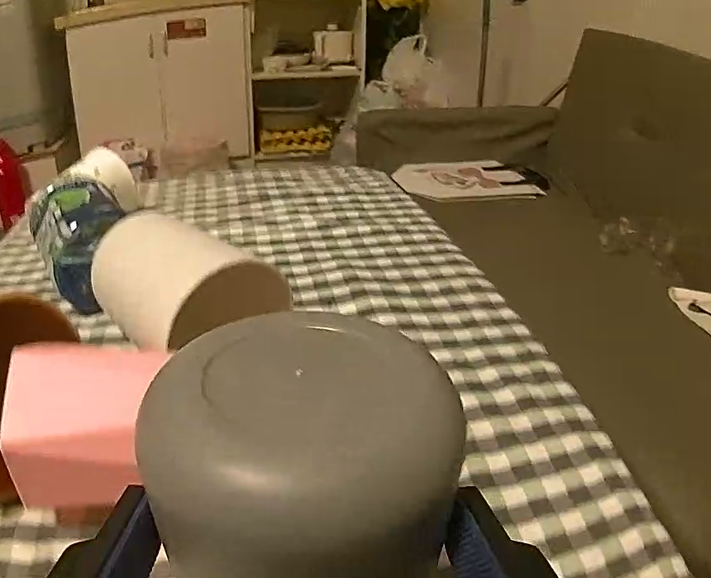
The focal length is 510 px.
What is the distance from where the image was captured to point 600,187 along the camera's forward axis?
1091mm

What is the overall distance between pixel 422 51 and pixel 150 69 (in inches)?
44.94

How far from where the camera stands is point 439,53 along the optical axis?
2.048m

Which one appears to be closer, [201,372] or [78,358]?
[201,372]

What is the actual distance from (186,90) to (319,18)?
2.250 feet

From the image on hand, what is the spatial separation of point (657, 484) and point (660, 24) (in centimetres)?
107.6

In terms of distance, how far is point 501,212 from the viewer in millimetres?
1040

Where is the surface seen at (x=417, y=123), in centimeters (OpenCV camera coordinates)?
(15.9, -41.6, 122.6)

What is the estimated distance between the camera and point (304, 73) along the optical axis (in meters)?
2.014

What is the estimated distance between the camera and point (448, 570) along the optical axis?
16.2 centimetres

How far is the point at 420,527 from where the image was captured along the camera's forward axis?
8.3 centimetres

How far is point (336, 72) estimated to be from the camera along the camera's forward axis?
6.754 feet

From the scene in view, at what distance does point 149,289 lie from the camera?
0.212 meters

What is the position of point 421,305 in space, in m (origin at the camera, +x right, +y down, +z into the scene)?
(0.041, 0.010, 0.317)

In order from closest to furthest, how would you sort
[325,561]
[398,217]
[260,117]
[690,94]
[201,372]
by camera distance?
[325,561], [201,372], [398,217], [690,94], [260,117]

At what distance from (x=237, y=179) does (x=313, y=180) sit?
0.080 metres

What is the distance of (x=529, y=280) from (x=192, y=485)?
0.783m

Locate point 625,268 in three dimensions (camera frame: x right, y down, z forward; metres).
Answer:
(0.512, -0.055, 0.871)

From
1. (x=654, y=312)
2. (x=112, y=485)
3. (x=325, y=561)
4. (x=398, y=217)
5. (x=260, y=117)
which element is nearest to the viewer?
(x=325, y=561)

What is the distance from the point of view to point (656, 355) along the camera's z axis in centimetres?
64.3

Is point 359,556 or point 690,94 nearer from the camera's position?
point 359,556

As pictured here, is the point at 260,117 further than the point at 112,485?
Yes

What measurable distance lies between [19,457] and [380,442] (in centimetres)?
13.3
